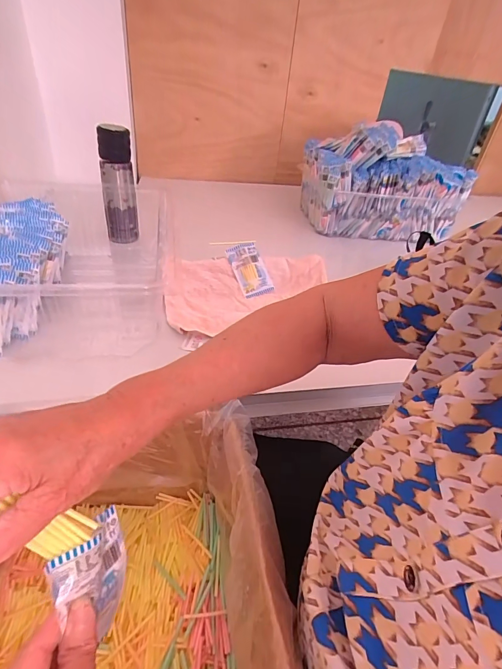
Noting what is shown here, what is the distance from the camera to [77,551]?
237 millimetres

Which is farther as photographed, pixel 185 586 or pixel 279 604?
pixel 185 586

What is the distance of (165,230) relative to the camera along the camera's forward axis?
0.578 m

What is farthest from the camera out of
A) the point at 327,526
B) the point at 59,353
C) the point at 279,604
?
the point at 59,353

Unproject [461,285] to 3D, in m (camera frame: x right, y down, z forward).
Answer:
(0.145, -0.034, 0.247)

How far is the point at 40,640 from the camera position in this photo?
0.727 ft

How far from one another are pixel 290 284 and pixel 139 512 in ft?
1.532

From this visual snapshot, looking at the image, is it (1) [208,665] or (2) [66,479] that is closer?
(2) [66,479]

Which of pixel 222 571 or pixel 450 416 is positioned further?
pixel 222 571

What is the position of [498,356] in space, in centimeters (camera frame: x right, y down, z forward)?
(14.3, 1.3, 20.5)

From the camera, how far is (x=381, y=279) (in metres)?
0.295

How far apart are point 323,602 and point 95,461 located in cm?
19.0

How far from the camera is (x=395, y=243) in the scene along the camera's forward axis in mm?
1018

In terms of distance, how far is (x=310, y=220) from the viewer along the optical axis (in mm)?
1064

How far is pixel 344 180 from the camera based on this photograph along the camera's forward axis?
0.886m

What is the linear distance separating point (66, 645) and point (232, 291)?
52.2 cm

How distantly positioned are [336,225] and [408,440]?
0.825 metres

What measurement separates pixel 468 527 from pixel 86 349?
0.484 meters

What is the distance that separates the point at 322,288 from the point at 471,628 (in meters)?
0.265

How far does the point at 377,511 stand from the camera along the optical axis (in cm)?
28.3

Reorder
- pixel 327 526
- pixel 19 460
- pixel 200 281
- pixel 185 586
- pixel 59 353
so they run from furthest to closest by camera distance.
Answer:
pixel 200 281 → pixel 59 353 → pixel 185 586 → pixel 327 526 → pixel 19 460

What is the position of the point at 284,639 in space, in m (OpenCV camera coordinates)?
(0.024, 0.222, 0.259)

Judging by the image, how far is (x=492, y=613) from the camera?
17.8 cm
